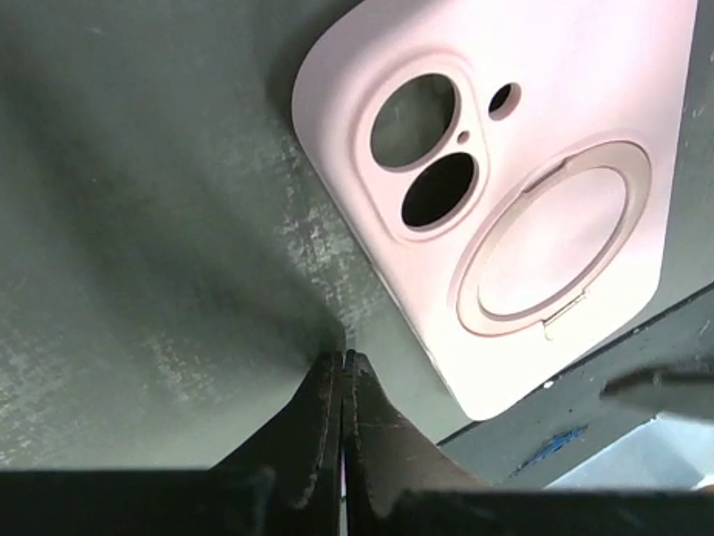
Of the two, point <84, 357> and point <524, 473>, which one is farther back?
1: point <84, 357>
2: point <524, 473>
2
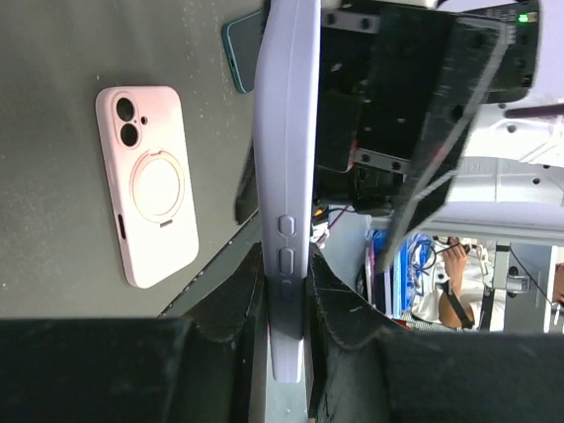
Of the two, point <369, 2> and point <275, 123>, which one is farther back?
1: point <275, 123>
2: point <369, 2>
2
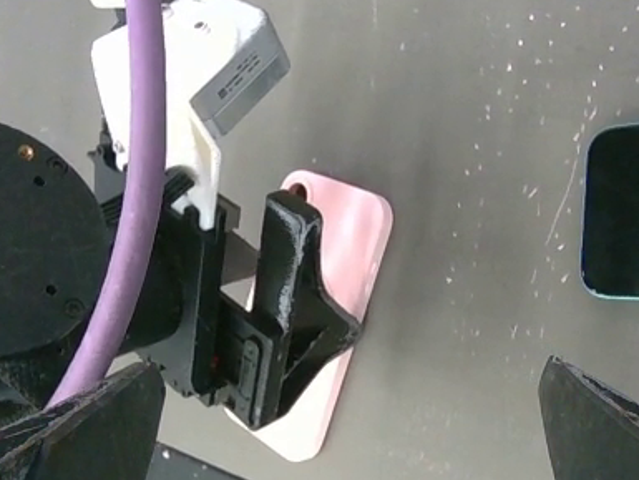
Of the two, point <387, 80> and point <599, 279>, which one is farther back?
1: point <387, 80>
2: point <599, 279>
1
